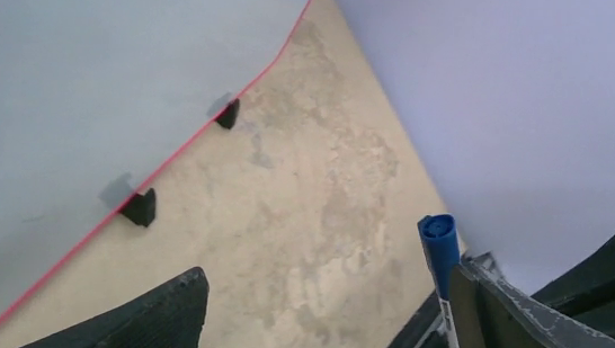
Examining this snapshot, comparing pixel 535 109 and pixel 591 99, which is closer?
pixel 591 99

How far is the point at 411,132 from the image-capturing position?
84.9cm

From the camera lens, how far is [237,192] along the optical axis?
1.553 feet

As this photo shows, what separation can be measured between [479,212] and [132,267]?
2.004 ft

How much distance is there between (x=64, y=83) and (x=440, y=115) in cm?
70.5

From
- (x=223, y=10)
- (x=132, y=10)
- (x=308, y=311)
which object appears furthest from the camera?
(x=308, y=311)

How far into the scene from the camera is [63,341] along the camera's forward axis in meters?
0.09

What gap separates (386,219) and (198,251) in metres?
0.30

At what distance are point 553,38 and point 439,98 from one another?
199 millimetres

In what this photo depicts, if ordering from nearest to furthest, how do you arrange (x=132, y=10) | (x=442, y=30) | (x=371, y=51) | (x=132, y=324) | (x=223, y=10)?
(x=132, y=324) → (x=132, y=10) → (x=223, y=10) → (x=442, y=30) → (x=371, y=51)

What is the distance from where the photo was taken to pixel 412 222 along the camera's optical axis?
27.01 inches

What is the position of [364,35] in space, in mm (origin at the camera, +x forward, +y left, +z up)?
(865, -103, 246)

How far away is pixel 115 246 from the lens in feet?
1.20

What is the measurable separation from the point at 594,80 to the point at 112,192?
0.65 m

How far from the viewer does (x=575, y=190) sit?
70.6cm

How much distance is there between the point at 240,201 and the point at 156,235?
0.10 metres

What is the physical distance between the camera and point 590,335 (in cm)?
8.8

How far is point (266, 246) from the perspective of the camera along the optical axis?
0.47 meters

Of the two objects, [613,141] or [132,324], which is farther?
[613,141]

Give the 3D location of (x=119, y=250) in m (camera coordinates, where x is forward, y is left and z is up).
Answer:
(0.366, 0.135, -0.056)

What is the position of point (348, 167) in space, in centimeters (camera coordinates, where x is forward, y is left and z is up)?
(63.1, -5.5, 0.8)

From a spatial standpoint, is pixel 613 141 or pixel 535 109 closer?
pixel 613 141

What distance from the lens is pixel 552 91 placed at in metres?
0.70
